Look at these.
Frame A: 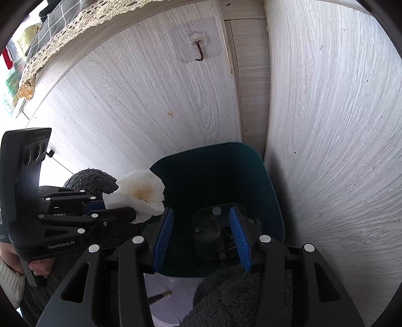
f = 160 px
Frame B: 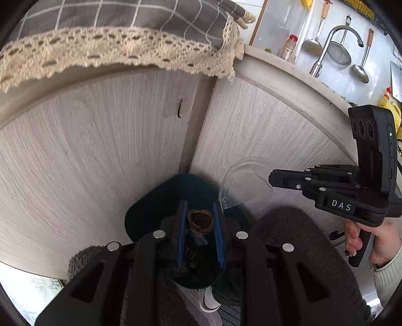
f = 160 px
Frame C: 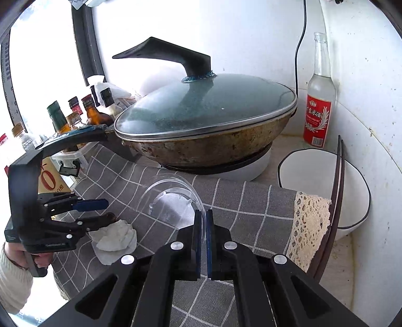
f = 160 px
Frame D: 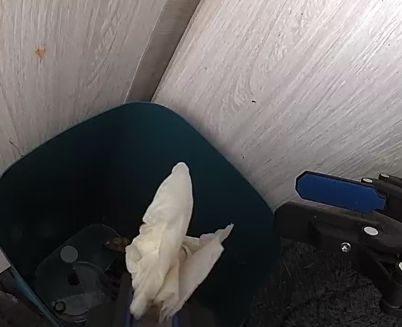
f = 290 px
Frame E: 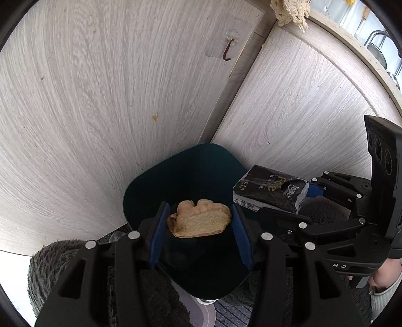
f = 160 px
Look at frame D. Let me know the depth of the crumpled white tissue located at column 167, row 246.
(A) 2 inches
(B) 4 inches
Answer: (B)
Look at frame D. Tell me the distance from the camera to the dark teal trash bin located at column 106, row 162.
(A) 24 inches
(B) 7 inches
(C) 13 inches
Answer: (C)
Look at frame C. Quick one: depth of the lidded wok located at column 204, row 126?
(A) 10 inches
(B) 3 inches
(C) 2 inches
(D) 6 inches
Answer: (D)
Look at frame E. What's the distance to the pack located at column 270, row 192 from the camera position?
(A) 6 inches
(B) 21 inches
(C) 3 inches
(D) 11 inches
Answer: (A)
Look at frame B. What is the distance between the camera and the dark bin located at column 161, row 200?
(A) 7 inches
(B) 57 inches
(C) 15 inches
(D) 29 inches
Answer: (C)
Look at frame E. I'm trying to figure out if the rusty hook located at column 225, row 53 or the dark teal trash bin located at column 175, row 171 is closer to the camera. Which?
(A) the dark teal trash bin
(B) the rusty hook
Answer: (B)
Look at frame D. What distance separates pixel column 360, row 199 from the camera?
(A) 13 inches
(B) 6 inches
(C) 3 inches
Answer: (B)
